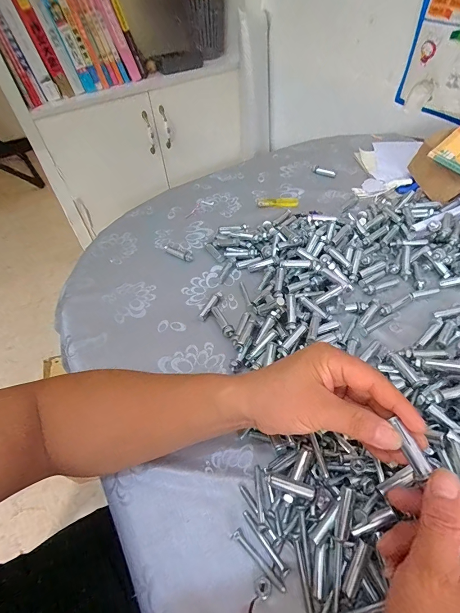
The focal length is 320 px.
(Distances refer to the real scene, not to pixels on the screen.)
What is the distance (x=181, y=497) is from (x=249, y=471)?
0.229ft

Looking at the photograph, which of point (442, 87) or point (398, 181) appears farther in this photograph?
point (442, 87)

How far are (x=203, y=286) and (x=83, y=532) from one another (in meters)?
0.398

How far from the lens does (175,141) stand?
1.189 metres

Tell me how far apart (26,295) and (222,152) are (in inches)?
44.12

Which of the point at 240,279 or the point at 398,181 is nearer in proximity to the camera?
the point at 240,279

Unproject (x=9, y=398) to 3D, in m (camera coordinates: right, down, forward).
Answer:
(-0.204, 0.085, 0.292)

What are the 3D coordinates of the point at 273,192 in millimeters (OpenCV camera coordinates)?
(88, -229, 635)

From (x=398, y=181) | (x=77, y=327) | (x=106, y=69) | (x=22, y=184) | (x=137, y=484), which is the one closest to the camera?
(x=137, y=484)

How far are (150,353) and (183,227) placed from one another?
0.872 ft

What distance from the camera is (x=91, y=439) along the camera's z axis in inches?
10.97

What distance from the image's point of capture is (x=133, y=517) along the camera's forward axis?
0.299 metres

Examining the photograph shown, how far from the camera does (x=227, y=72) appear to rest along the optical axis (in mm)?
1157

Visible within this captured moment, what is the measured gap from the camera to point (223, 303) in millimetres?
455

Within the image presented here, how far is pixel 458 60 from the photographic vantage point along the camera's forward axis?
0.647 metres

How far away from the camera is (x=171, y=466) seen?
12.71 inches

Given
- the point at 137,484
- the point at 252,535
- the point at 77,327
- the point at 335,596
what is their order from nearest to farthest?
the point at 335,596, the point at 252,535, the point at 137,484, the point at 77,327

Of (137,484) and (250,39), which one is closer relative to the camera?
(137,484)

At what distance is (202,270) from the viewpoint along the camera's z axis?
50.3 centimetres

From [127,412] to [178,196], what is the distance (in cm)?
47.9

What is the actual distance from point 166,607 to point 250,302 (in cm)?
32.7

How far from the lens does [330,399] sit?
9.53 inches

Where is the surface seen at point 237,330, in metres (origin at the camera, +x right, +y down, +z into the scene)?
(0.010, 0.031, 0.416)
